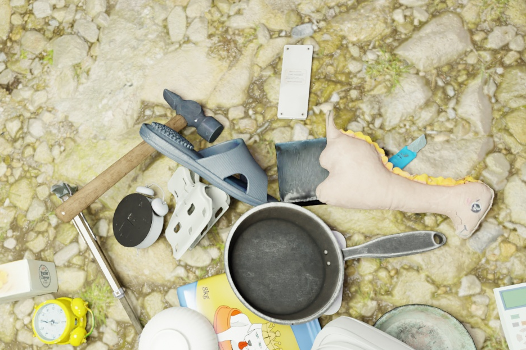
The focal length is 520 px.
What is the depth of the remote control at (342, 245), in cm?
83.9
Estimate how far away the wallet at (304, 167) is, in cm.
87.1
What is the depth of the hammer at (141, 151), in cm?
86.6
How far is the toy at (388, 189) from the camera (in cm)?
80.5
